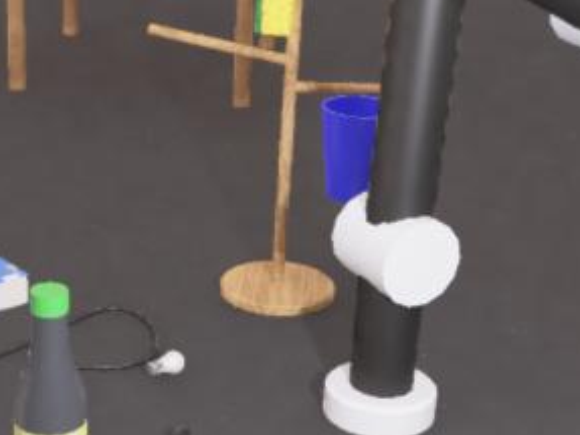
1. Can you tell how far point (x=229, y=284) is from the camera?
Approx. 1.72m.
2. Can you tell how far point (x=437, y=65) is from the camera?
Approx. 1.32m.
3. Can you tell how far point (x=306, y=126) is from the camera?
Approx. 2.35m.
4. Can you tell how far point (x=364, y=272) is from the camera?
Approx. 1.39m.
5. Can you tell how far point (x=576, y=41) is from the camera?
Approx. 1.43m.
6. Can you tell how far point (x=152, y=334) is from the camera?
Approx. 1.61m.
